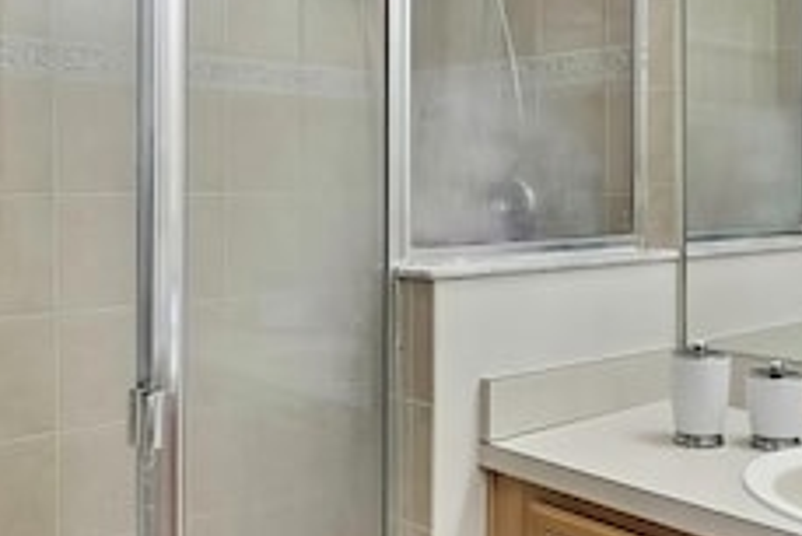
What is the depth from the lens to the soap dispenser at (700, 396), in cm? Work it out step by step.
Edge pixels: (700, 344), (700, 449)
Real size parallel to the image plane: about 17.4 cm
Apparent size = 449 - 344 = 105 px
Focal length: about 980 px
Depth = focal length * real size / apparent size = 980 * 17.4 / 105 = 162.4 cm
